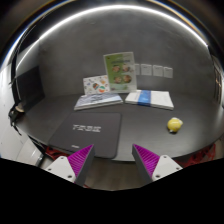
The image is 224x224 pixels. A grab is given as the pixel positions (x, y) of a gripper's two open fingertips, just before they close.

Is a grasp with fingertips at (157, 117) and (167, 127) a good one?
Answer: No

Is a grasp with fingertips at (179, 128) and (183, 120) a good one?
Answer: No

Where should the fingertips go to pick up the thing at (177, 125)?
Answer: [[165, 122], [181, 129]]

